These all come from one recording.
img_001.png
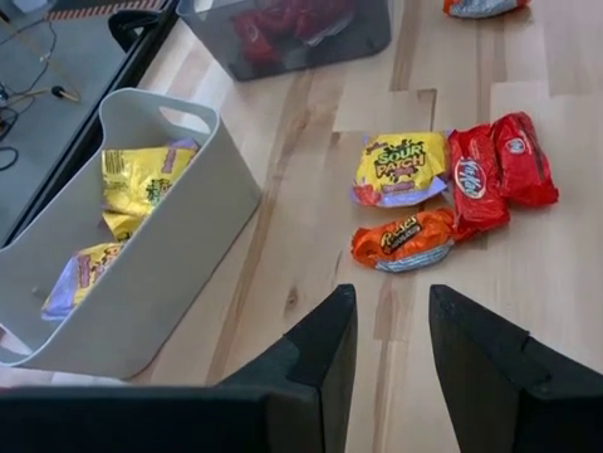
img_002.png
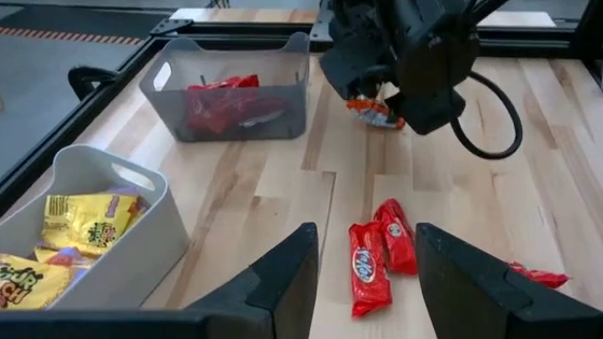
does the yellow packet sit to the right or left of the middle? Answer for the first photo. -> Right
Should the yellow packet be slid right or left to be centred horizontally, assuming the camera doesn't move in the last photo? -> Right
